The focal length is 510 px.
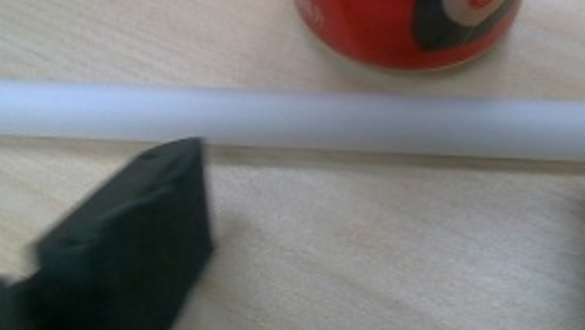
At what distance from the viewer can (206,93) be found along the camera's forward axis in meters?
0.12

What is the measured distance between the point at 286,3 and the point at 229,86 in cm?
2.8

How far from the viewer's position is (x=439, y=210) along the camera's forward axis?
4.11 inches

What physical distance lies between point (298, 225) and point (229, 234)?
0.01 meters

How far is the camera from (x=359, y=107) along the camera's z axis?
0.379 feet

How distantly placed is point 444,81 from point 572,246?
0.150 feet

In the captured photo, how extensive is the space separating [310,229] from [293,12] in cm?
5.8

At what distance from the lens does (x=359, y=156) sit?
11.2 cm

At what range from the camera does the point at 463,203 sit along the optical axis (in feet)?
0.34

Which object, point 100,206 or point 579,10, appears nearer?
point 100,206

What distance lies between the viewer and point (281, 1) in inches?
5.21

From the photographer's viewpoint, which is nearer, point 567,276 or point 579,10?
point 567,276

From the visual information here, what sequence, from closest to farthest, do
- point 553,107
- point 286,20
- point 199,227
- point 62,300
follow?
1. point 62,300
2. point 199,227
3. point 553,107
4. point 286,20

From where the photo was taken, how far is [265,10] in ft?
0.43

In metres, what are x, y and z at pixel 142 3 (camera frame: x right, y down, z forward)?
(-0.039, -0.042, 0.138)

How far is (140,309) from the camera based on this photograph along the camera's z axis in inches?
2.81

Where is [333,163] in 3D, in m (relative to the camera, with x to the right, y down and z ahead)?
(0.009, 0.000, 0.112)
